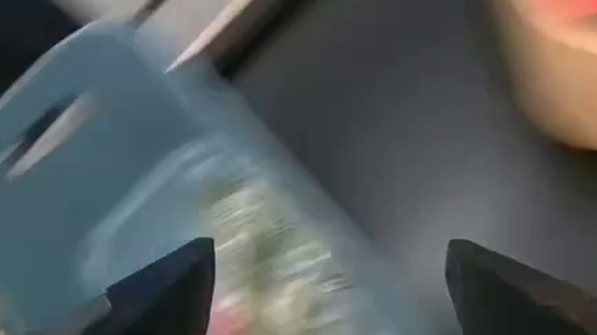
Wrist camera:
The point at (244, 206) has a depth from the camera of 0.281 meters.
The distance separating the point at (221, 328) and the blue bin @ (28, 168) is roughly 0.159 meters.
The vector from the point at (349, 91) to the point at (162, 269) has a length of 0.252 meters.
Relative to the camera, the point at (349, 91) is deeper than the point at (162, 269) by 0.234 meters.
The direct distance between the point at (500, 310) and the point at (280, 186) works out to 0.209 meters.
